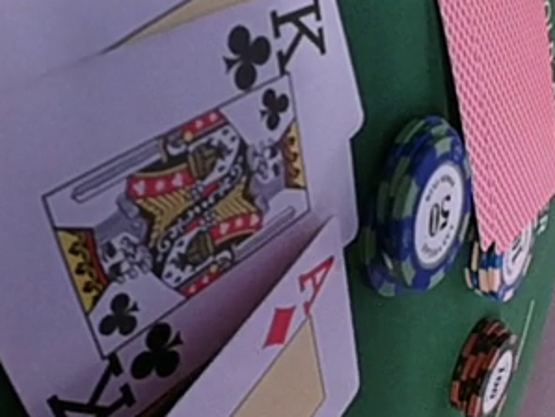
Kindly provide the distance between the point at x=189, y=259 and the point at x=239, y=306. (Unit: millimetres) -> 19 mm
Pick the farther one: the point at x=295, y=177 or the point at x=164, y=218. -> The point at x=295, y=177
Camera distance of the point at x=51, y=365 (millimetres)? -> 94 mm
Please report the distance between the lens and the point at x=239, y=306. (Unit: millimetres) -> 125 mm
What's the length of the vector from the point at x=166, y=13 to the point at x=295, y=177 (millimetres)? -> 47 mm
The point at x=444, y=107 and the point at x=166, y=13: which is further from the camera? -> The point at x=444, y=107
